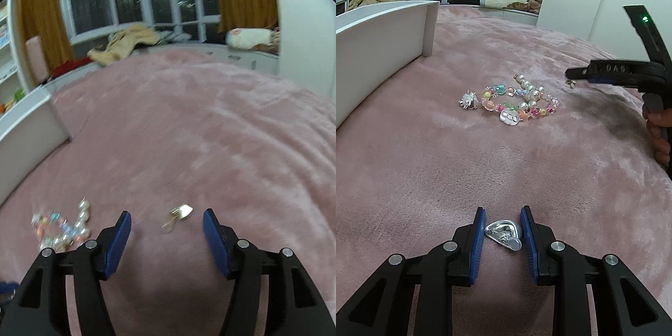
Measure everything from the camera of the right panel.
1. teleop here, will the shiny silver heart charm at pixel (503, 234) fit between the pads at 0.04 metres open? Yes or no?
yes
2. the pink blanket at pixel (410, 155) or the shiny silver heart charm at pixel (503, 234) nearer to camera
shiny silver heart charm
